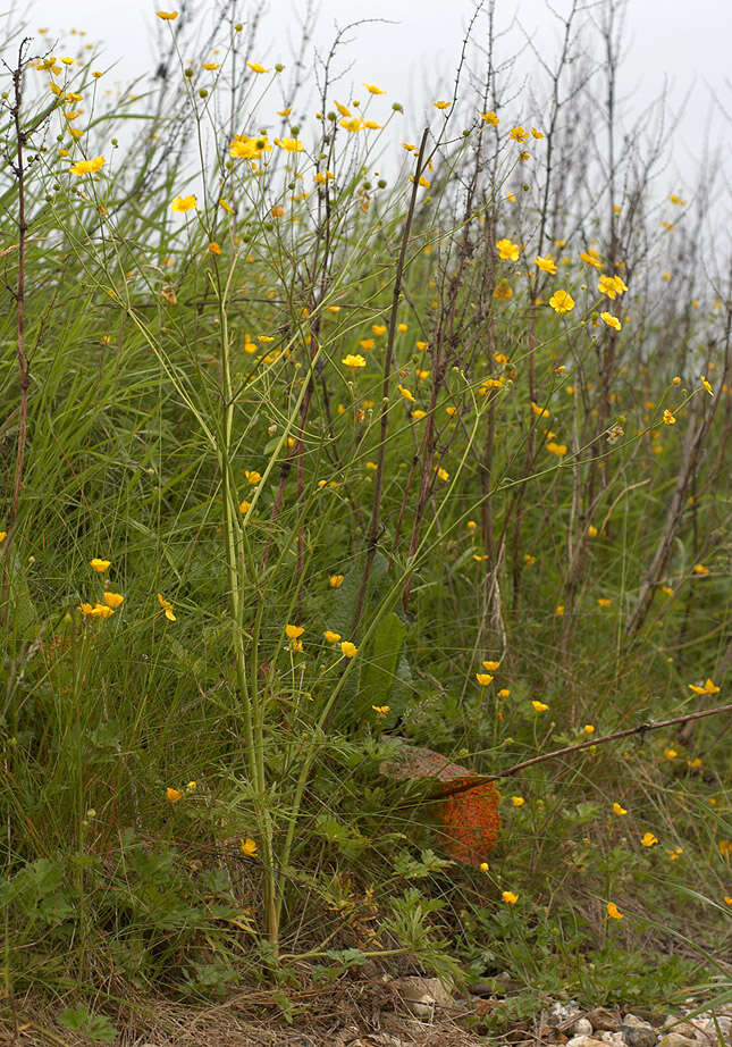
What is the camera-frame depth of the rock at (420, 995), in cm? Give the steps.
Opposite edges: (399, 997), (453, 997)
True size across the line of sight ≈ 10.6 cm
Apparent size = 453 − 399 = 54 px
Focal length ≈ 1040 px
Distance from the camera = focal length × true size / apparent size = 1040 × 10.6 / 54 = 204.1 cm
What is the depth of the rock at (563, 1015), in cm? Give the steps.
Opposite edges: (549, 1015), (582, 1015)
True size across the line of sight ≈ 6.6 cm
Apparent size = 582 − 549 = 33 px
Distance from the camera = focal length × true size / apparent size = 1040 × 6.6 / 33 = 208.0 cm
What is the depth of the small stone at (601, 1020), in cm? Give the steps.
Opposite edges: (586, 1016), (620, 1016)
True size across the line of sight ≈ 6.7 cm
Apparent size = 620 − 586 = 34 px
Distance from the camera = focal length × true size / apparent size = 1040 × 6.7 / 34 = 204.9 cm
